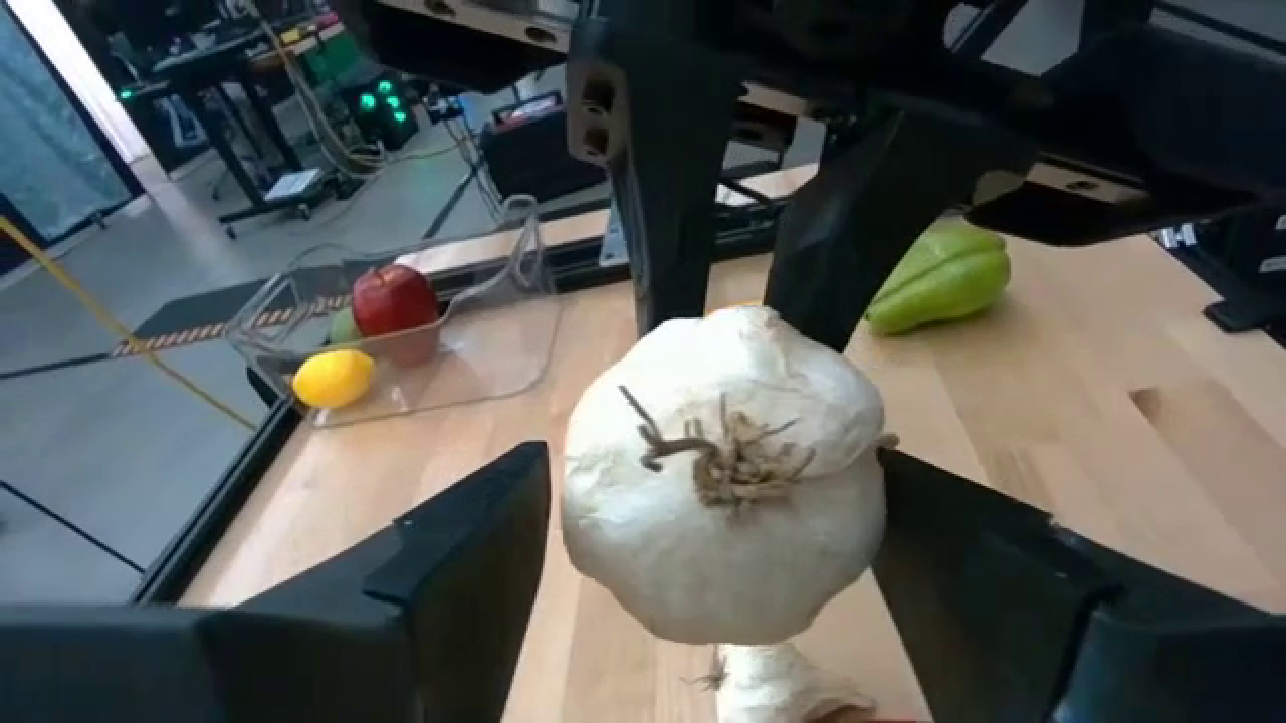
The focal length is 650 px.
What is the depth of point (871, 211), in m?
0.118
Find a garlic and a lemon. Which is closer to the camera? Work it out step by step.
Garlic: at (726, 480), depth ≈ 7.9 cm
Lemon: at (332, 378), depth ≈ 55.0 cm
Depths: 7.9 < 55.0
Closer to the camera: garlic
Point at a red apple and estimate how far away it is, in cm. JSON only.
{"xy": [394, 300], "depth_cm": 57.3}
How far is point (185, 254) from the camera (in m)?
4.115
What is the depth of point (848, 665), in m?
0.303
